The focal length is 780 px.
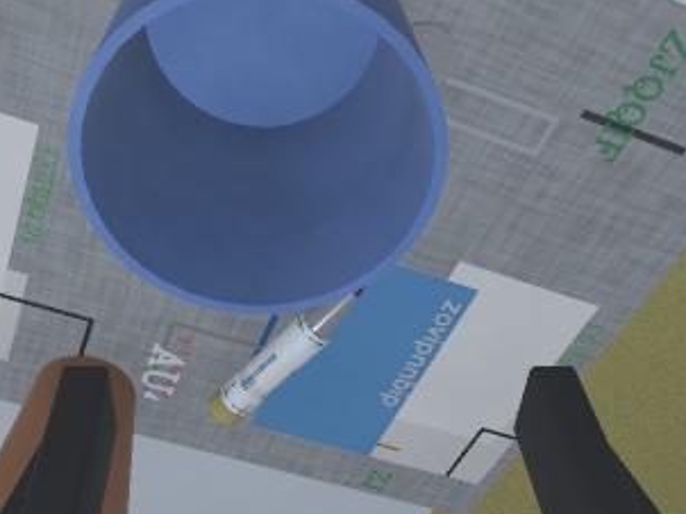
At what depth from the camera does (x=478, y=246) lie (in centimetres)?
33.8

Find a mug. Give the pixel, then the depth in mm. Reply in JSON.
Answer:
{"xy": [257, 94], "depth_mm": 286}

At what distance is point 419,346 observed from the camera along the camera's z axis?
14.52 inches

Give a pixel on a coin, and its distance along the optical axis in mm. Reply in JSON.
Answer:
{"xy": [437, 48], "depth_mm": 284}

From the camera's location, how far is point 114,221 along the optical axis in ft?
0.637

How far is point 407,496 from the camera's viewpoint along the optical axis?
1.416ft

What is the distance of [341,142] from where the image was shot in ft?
0.867

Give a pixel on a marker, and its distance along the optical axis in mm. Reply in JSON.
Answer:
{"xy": [278, 360], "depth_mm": 346}
